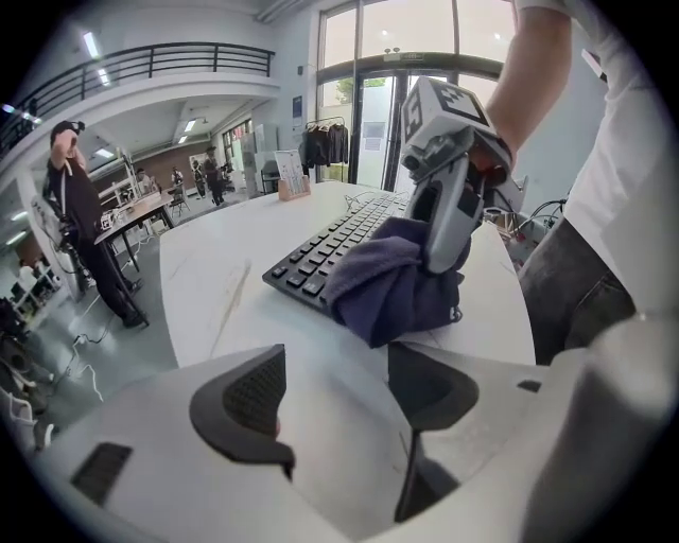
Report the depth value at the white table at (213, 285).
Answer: about 0.6 feet
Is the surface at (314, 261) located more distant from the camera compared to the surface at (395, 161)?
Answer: no
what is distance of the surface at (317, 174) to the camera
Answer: about 10.5 feet
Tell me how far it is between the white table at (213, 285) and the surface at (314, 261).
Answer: about 0.4 feet
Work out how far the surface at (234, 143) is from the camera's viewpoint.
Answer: about 11.6 feet
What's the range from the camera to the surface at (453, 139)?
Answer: about 0.3 feet
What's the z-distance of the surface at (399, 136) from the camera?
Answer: about 6.9 feet
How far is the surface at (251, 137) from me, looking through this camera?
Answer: about 9.9 feet
